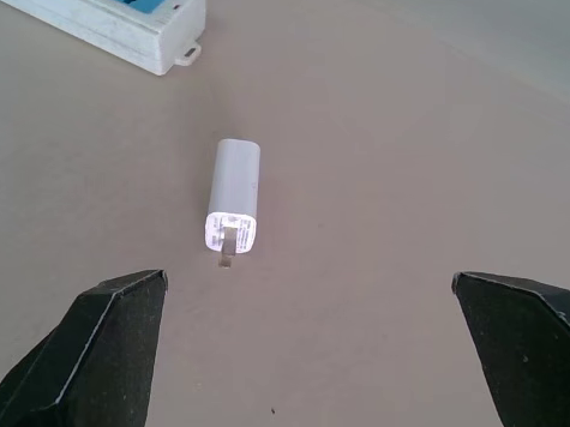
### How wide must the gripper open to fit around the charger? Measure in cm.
2.4

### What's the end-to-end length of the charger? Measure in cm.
7.0

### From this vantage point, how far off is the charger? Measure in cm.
24.5

